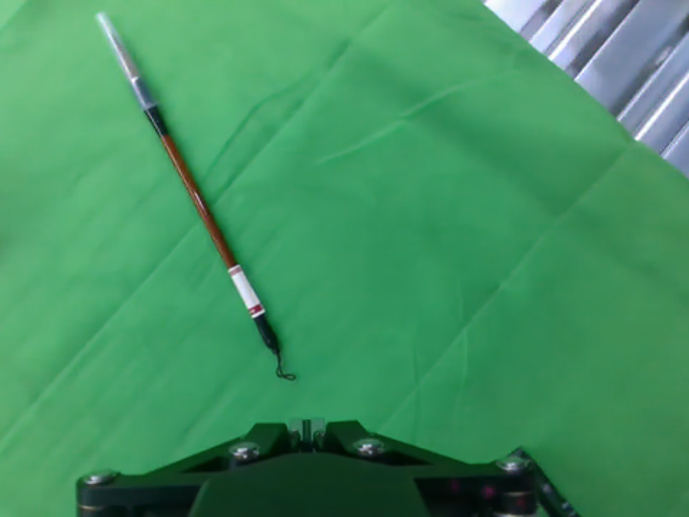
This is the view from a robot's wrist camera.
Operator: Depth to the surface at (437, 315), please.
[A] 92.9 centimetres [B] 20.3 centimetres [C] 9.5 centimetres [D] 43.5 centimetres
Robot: D
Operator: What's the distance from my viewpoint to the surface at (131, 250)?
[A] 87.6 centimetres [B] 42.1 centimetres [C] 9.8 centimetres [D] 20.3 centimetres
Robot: B
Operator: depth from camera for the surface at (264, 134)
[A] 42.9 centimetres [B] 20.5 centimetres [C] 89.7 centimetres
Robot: A
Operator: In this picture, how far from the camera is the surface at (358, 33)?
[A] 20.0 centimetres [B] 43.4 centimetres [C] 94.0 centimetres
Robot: B
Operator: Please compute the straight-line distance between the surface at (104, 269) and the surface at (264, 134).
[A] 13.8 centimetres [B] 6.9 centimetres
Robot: A
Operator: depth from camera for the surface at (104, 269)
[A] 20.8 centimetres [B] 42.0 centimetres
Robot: B
